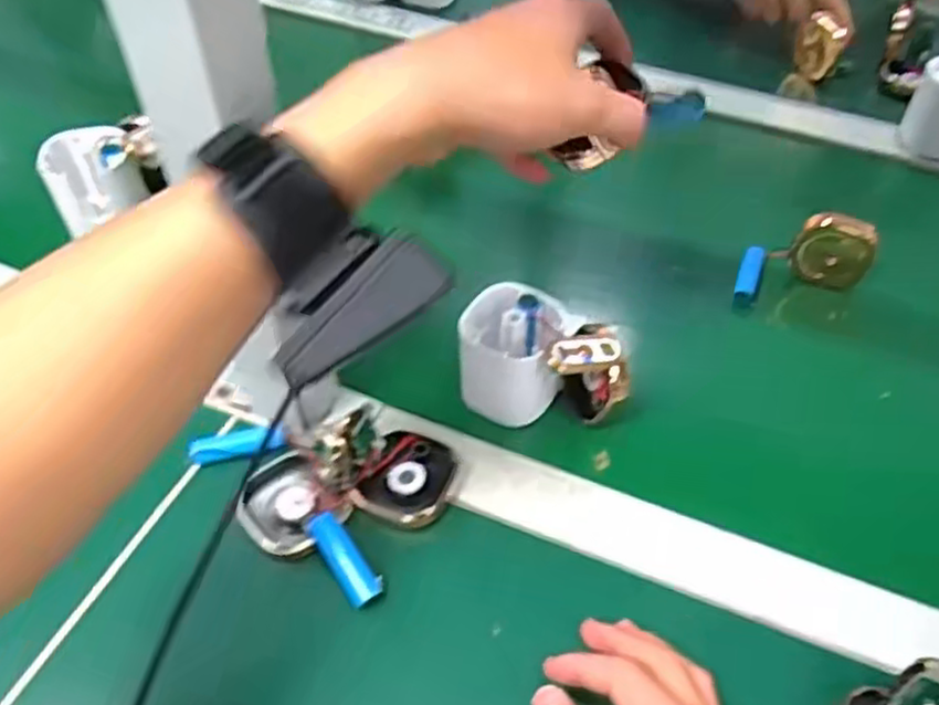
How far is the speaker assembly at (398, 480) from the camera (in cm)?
43.6
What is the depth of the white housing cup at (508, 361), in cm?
46.8
